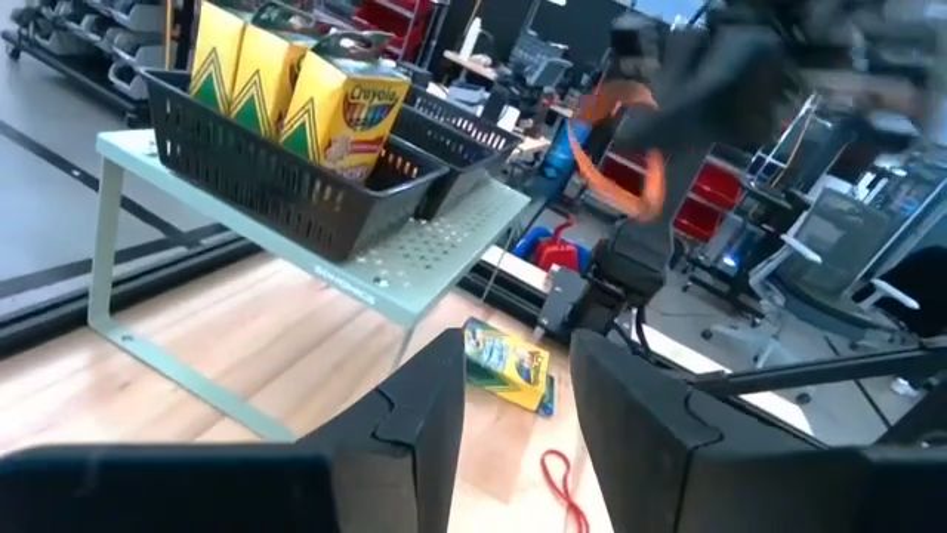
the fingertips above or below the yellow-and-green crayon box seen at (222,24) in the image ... Below.
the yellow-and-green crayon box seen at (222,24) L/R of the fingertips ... Left.
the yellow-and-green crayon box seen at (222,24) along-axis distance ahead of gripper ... 19 cm.
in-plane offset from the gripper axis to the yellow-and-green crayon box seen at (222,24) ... Left 15 cm, up 9 cm.
